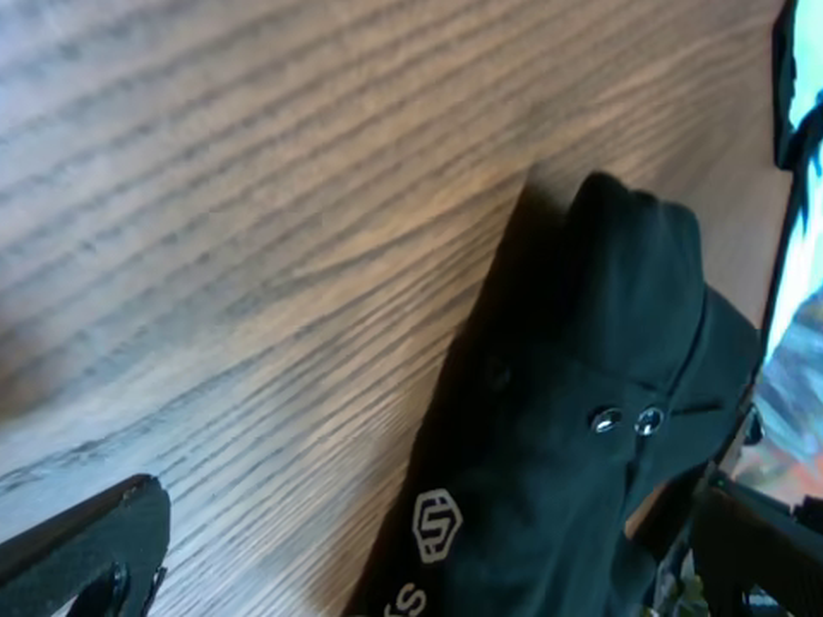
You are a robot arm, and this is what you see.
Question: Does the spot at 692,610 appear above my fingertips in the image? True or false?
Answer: False

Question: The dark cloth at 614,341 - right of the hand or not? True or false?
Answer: True

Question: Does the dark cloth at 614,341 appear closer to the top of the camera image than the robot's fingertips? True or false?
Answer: True

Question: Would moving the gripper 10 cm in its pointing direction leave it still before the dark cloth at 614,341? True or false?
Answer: False

